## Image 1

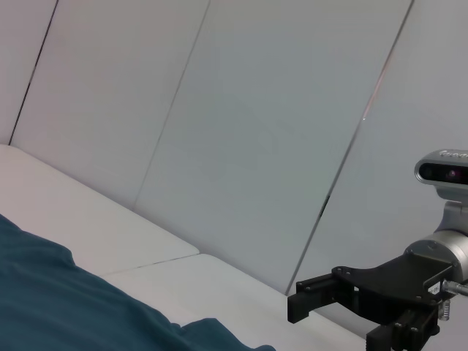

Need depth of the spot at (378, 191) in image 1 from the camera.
Its depth is about 0.805 m.
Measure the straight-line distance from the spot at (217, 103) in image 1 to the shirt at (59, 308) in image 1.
roughly 0.555 m
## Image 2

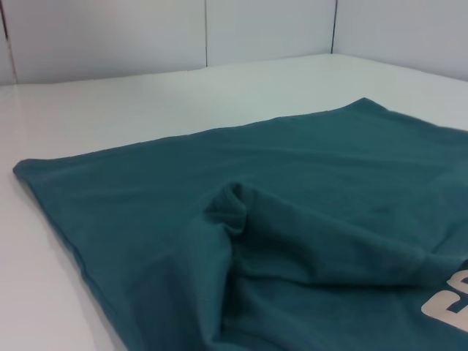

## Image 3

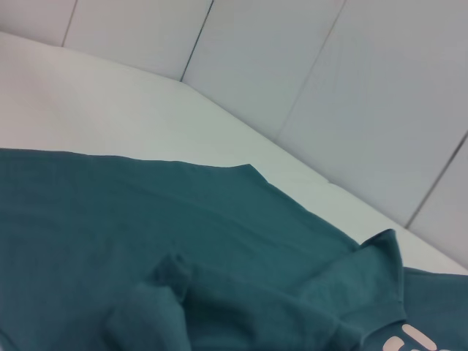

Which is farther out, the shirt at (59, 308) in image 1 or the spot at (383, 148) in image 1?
The farther one is the spot at (383, 148) in image 1.
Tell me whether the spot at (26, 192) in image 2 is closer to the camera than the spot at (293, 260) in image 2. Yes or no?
no
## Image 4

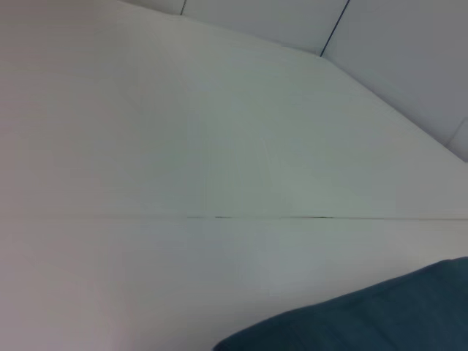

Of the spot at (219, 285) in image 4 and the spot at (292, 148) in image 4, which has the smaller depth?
The spot at (219, 285) in image 4 sits closer.
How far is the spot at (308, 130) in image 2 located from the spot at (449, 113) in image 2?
About 0.265 m, straight-line.
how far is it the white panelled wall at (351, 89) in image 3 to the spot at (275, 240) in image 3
Straight line: 0.595 m.
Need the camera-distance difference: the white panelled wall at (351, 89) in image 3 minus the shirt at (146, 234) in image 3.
Estimated 0.594 m.
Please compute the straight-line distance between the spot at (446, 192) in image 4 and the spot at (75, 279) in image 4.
That's roughly 0.546 m.
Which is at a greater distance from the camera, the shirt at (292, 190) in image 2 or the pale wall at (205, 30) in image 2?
The pale wall lies farther out.
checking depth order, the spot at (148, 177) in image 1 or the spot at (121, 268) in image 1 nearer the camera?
The spot at (121, 268) in image 1 is closest.
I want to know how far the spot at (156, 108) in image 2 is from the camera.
Approximately 0.716 m.
